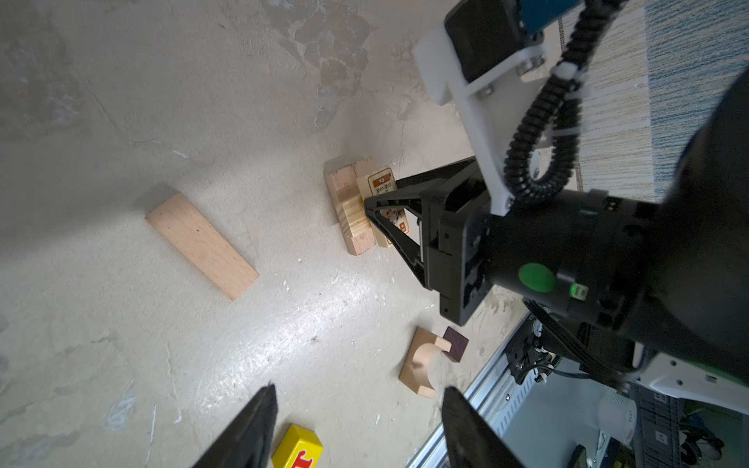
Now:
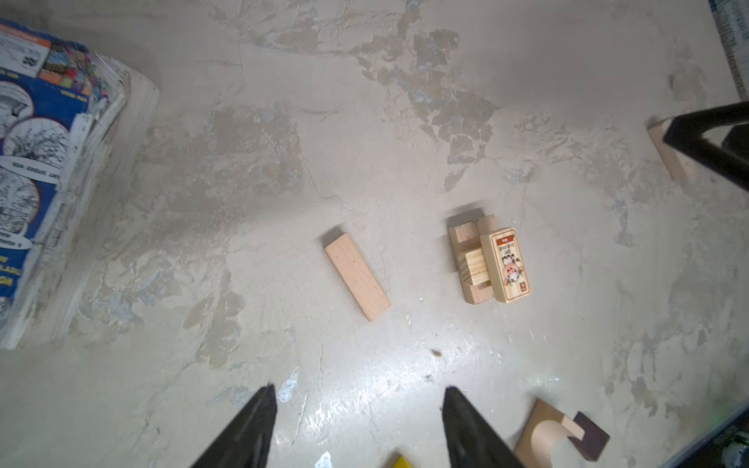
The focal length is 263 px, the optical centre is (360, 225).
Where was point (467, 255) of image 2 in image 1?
[345, 205]
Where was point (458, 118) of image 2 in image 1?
[328, 36]
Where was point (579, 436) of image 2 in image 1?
[447, 349]
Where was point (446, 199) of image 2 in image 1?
[320, 140]
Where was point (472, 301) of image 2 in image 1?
[354, 252]
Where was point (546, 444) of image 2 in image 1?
[423, 362]
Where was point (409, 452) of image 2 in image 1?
[299, 417]
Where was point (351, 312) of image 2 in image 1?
[207, 293]
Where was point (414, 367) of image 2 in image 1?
[298, 334]
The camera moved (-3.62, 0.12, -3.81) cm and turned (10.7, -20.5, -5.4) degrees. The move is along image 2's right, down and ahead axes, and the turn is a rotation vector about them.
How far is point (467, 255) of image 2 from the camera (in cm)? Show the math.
Match in image 1: (345, 205)
Lens distortion: small
Without the rotation = (345, 205) rotated by (-10.7, 20.5, 5.4) degrees = (442, 258)
Disparity in x = 442 - 467 = -25 px
Pixels from centre = 442 - 360 = 82 px
Depth = (focal length * move right - pixels from centre * move ahead) / disparity = (263 * (-3.62) - 82 * (-3.81)) / (-25) = (-952.06 - (-312.42)) / (-25) = -639.64 / (-25) = 25.6 cm
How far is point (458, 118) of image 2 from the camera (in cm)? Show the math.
Match in image 1: (328, 36)
Lens distortion: small, but non-square pixels can throw off triangulation
Depth ≈ 29.1 cm
